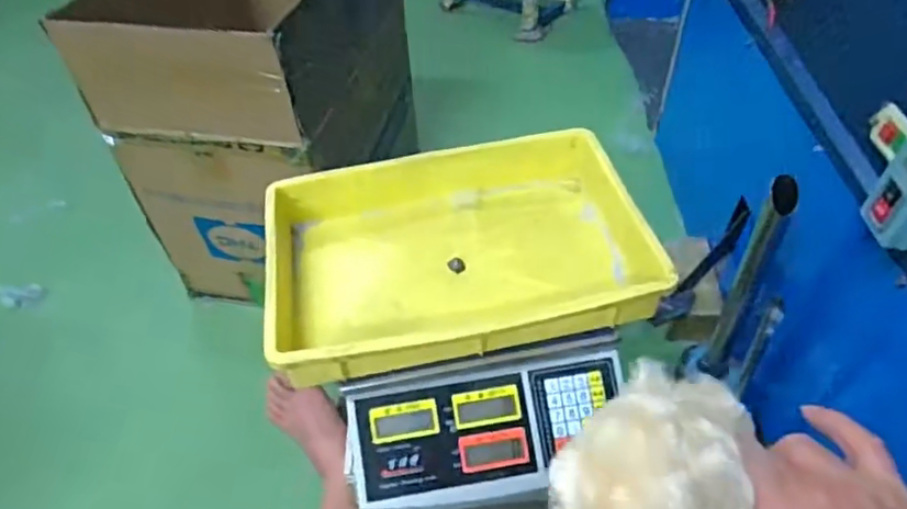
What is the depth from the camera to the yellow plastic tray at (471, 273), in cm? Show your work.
Edge pixels: (264, 345), (673, 262)
Actual size parallel to the image plane ≈ 41.8 cm
Apparent size = √((673 - 264)² + (345 - 262)²) = 417 px
Focal length ≈ 630 px
Depth = focal length · actual size / apparent size = 630 · 41.8 / 417 = 63.2 cm
